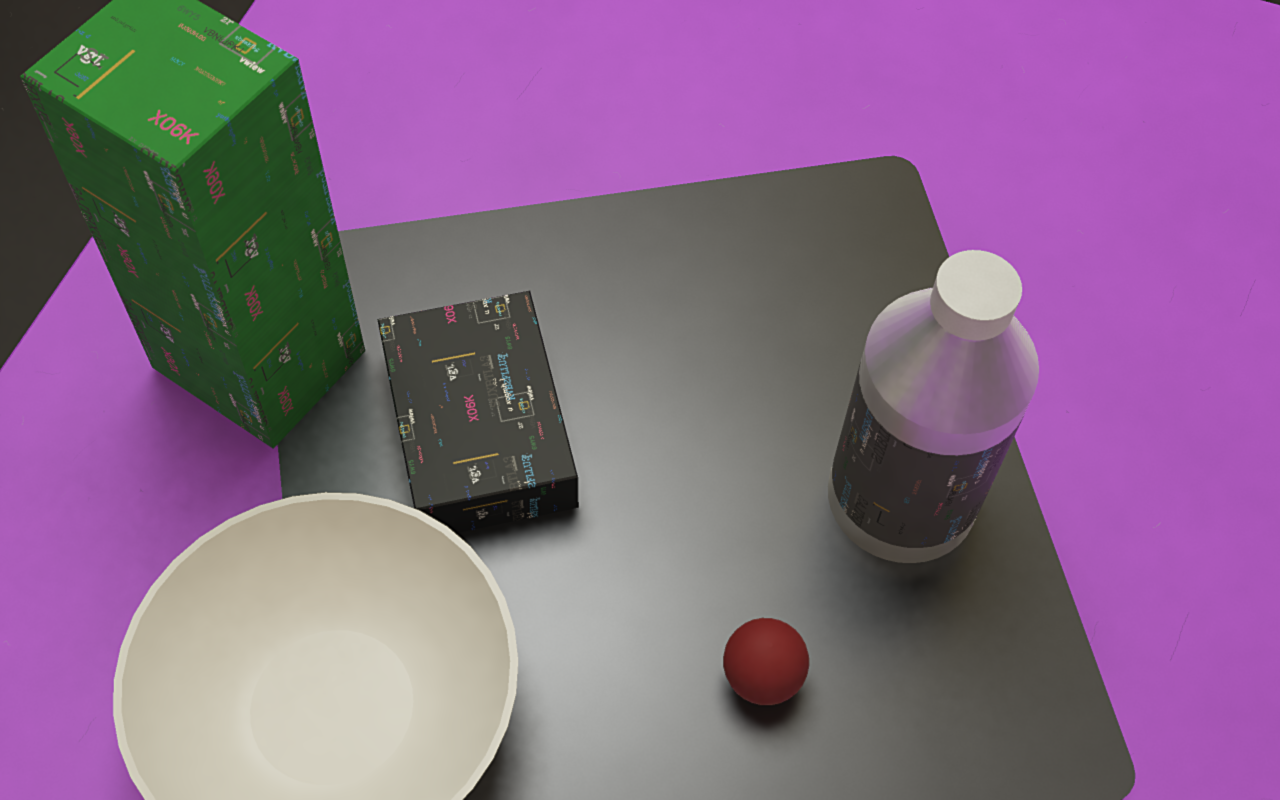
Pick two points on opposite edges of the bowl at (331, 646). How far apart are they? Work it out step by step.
Physical span ≈ 15.1 cm
Edges: (121, 646), (516, 646)
Apparent span = 516 − 121 = 395 px
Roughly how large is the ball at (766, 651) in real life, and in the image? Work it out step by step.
Physical span ≈ 3.4 cm
Edges: (766, 618), (766, 704)
Apparent span = 704 − 618 = 86 px
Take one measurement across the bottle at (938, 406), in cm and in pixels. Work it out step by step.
Physical span ≈ 6.4 cm
Edges: (858, 370), (1012, 440)
Apparent span = √((1012 − 858)² + (440 − 370)²) = 169 px
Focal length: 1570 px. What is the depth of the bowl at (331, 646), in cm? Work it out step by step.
Depth = focal length × physical span ÷ apparent span = 1570 × 15.1 ÷ 395 = 60.0 cm
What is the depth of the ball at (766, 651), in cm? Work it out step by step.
Depth = focal length × physical span ÷ apparent span = 1570 × 3.4 ÷ 86 = 62.1 cm
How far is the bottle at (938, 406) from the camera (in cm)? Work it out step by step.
Depth = focal length × physical span ÷ apparent span = 1570 × 6.4 ÷ 169 = 59.5 cm
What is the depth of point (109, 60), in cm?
55.2
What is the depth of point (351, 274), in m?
0.743
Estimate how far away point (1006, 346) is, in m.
0.568
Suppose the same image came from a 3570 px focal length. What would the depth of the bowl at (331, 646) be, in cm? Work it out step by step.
Depth = focal length × physical span ÷ apparent span = 3570 × 15.1 ÷ 395 = 136.5 cm
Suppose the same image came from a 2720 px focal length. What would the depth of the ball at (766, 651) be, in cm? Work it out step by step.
Depth = focal length × physical span ÷ apparent span = 2720 × 3.4 ÷ 86 = 107.5 cm
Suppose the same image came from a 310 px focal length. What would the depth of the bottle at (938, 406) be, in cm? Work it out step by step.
Depth = focal length × physical span ÷ apparent span = 310 × 6.4 ÷ 169 = 11.7 cm
